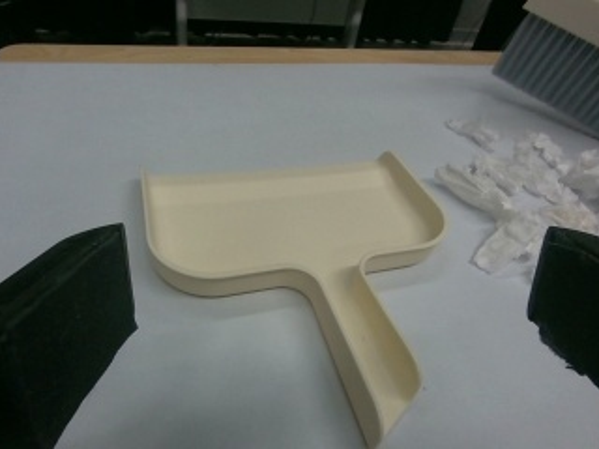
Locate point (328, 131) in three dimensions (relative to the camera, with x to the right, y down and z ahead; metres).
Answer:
(0.024, -0.077, 0.339)

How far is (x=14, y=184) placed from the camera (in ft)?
0.780

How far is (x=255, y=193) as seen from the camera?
0.262 metres

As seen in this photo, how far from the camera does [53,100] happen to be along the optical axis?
0.311 metres

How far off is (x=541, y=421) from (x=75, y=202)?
26.4 centimetres

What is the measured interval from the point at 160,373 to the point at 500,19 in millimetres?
1613

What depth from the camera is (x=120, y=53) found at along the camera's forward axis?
1.412 ft

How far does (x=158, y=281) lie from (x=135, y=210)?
0.057m

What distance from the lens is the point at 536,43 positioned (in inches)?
15.76

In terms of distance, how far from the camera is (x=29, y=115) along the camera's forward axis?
0.291m

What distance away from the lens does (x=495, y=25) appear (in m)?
1.405

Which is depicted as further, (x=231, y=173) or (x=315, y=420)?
(x=231, y=173)

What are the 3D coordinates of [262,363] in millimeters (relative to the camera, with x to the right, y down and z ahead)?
(-16, 62, 180)

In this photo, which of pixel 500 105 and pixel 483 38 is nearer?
pixel 500 105

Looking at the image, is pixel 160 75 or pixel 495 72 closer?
pixel 160 75

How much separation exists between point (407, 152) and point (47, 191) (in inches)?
10.20

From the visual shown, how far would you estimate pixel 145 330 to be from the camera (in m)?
0.182
